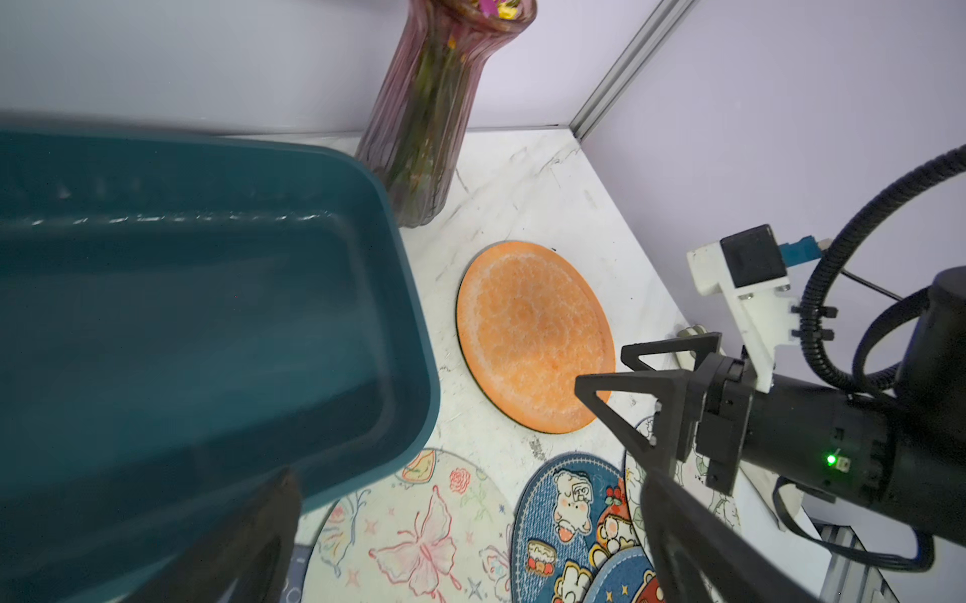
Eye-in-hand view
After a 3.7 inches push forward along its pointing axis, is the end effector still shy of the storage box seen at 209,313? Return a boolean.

true

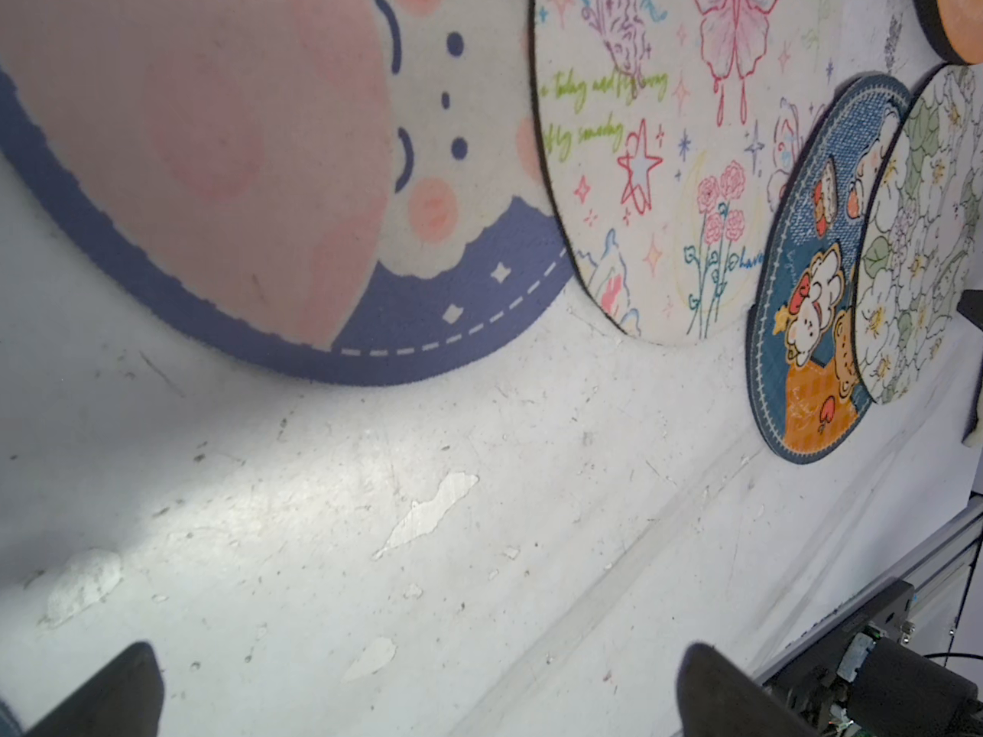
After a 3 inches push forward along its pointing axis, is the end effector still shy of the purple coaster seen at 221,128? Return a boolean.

false

